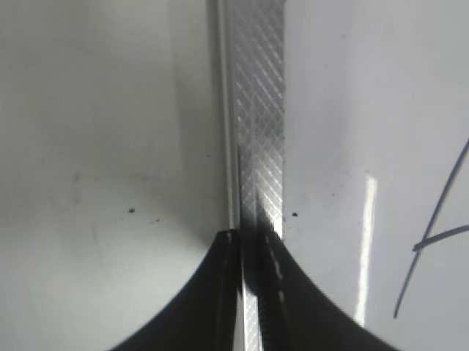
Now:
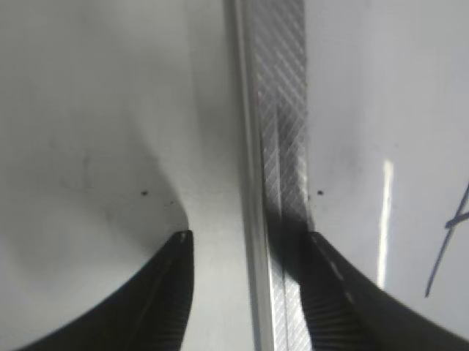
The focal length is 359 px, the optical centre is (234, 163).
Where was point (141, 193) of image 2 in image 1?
[128, 211]
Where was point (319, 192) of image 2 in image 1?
[293, 214]
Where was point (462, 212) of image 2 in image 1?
[429, 235]
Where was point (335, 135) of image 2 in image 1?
[310, 162]
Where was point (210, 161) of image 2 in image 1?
[194, 182]
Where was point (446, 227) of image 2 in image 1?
[414, 250]
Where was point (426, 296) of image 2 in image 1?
[394, 317]
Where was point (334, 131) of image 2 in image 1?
[309, 159]
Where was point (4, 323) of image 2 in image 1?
out of view
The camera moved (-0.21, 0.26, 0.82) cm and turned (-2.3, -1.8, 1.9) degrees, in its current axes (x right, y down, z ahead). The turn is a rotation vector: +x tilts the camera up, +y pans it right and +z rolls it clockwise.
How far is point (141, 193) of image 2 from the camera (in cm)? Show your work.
Same point in image 1: (128, 211)
Lens distortion: small
Without the rotation = (128, 211) rotated by (2.3, 1.8, -1.9) degrees = (142, 199)
Disparity in y = 199 - 193 = 6 px, too small to triangulate
Estimated depth ≈ 11.1 cm
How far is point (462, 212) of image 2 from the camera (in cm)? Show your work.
Same point in image 1: (429, 235)
Lens distortion: small
Without the rotation = (429, 235) rotated by (2.3, 1.8, -1.9) degrees = (445, 215)
Disparity in x = 445 - 462 = -17 px
Pixels from centre = 445 - 234 = 211 px
Depth = (focal length · move right - pixels from centre · move ahead) / disparity = (359 · (-0.21) - 211 · 0.82) / (-17) = (-75.39 - 173.02) / (-17) = -248.41 / (-17) = 14.6 cm
